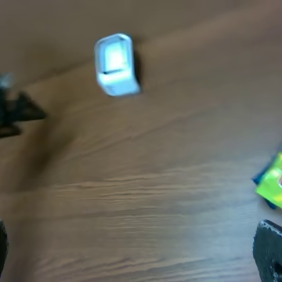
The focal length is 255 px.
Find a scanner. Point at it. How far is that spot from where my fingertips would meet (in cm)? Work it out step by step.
Where the fingertips would meet: pixel (128, 233), depth ≈ 9.5 cm
Scanner: pixel (115, 63), depth ≈ 60.6 cm
Forward = object depth − fingertip depth = 60.6 − 9.5 = 51.1 cm
Right of the fingertips ≈ -3.3 cm
Down from the fingertips ≈ -21.6 cm
Distance = √(forward² + right² + down²) = √(51.1² + (-3.3)² + (-21.6)²) = 55.6 cm
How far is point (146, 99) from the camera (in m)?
0.612
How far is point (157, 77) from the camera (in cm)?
62.3
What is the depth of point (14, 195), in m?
0.690
